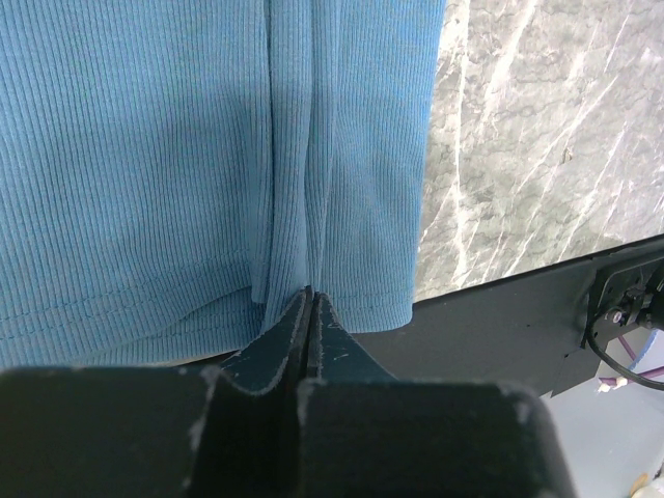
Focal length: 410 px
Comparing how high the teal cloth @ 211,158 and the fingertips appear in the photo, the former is higher.
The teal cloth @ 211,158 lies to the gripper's left.
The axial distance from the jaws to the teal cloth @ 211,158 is 3 centimetres.
